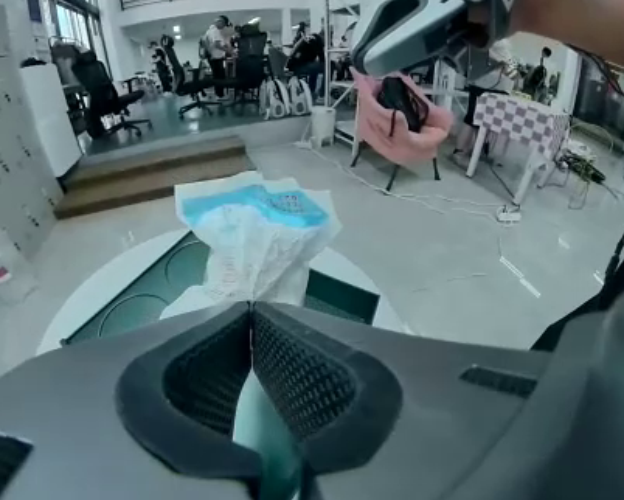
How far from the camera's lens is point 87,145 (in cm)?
203.4

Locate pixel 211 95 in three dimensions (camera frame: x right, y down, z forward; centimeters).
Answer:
(-179.2, -287.7, 346.3)

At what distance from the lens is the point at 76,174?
63.61 inches

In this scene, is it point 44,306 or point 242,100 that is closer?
point 44,306

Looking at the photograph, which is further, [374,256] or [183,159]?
[183,159]

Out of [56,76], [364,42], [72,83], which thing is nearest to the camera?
[364,42]

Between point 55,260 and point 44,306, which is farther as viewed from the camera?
point 55,260

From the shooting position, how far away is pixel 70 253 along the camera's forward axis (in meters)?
1.207

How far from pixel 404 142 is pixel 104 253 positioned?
2.496 m

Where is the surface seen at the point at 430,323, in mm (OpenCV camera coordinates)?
(618, 395, 1242)

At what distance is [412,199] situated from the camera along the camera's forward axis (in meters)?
2.051

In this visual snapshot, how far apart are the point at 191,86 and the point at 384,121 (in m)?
2.974

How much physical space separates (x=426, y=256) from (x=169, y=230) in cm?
182.0

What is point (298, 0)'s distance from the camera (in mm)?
4980

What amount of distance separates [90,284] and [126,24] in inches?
341.46

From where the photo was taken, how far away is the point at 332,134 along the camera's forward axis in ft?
9.311

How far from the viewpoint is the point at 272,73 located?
9.635 feet

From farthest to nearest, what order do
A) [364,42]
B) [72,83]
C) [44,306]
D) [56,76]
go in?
[72,83], [56,76], [44,306], [364,42]

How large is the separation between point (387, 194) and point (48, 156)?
128.25 inches

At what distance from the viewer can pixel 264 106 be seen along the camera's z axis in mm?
2712

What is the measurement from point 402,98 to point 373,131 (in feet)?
1.572

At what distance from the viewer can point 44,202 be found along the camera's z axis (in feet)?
3.903

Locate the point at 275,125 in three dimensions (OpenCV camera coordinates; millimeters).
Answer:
(-409, -1562, 2643)
